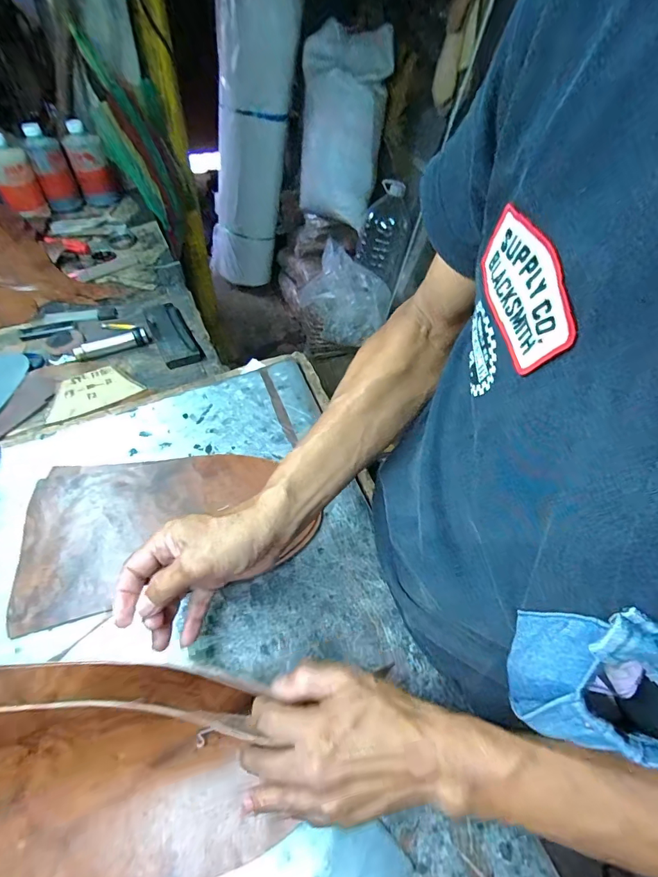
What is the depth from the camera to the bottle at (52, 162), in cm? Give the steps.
Edges: (32, 122), (70, 212)
Actual size parallel to the image plane ≈ 20.7 cm
Size in pixels = sqrt((70 - 32)^2 + (212 - 122)^2) = 98 px
Focal length ≈ 420 px
Distance from the camera = focal length * actual size / size in pixels = 420 * 20.7 / 98 = 88.7 cm
